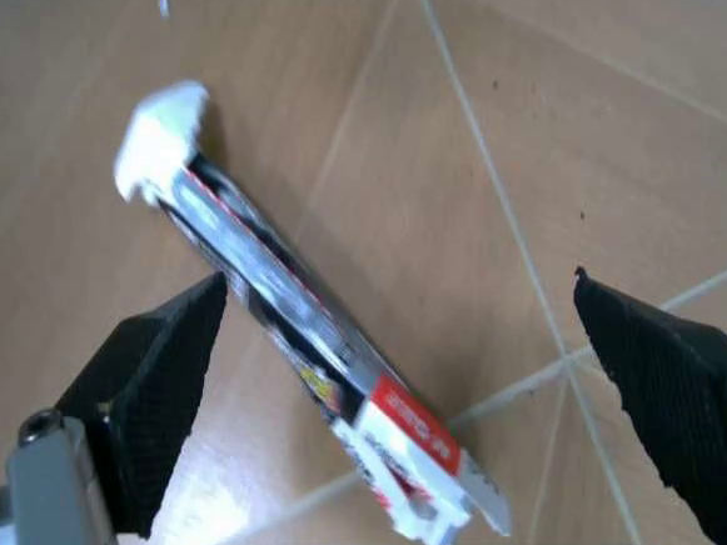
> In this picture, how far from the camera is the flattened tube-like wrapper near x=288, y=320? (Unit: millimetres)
182
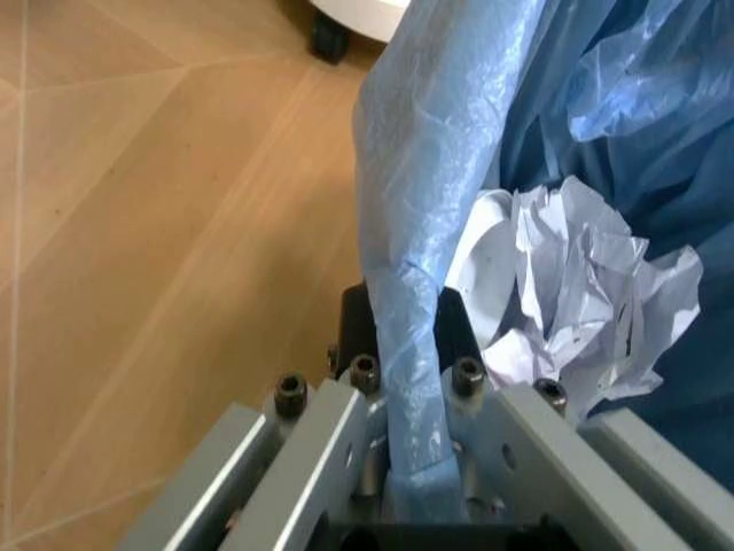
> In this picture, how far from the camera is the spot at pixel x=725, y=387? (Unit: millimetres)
173
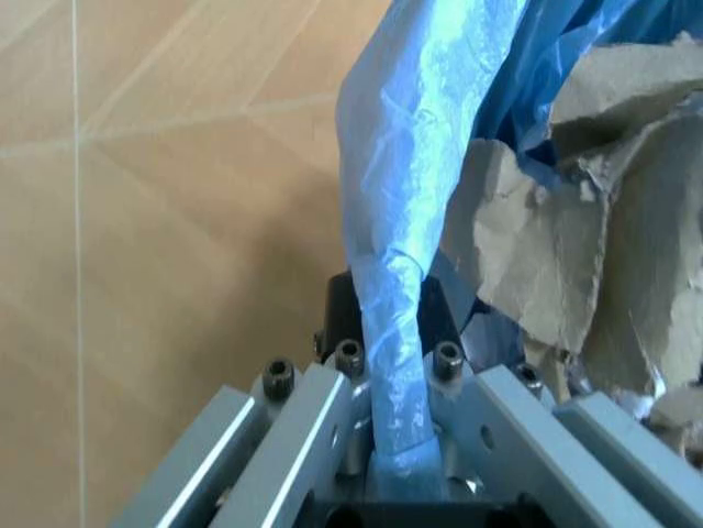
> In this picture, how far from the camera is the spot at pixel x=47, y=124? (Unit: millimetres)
432
